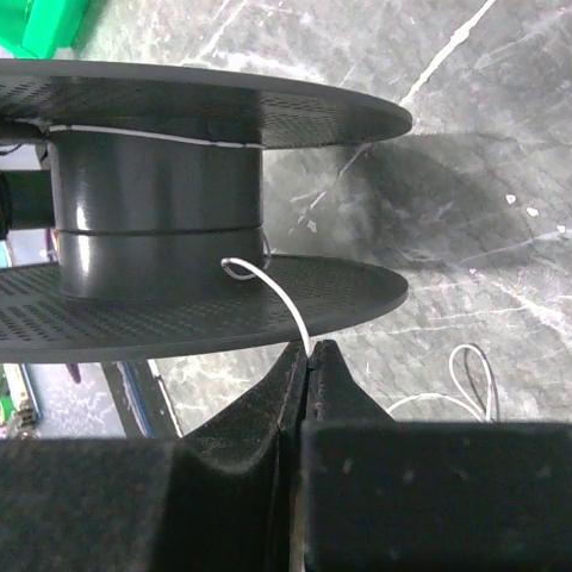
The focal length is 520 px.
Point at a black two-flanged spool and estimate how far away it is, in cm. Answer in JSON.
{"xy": [163, 131], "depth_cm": 16.9}
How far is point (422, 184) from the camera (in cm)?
24.2
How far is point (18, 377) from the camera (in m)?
0.81
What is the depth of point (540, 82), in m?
0.20
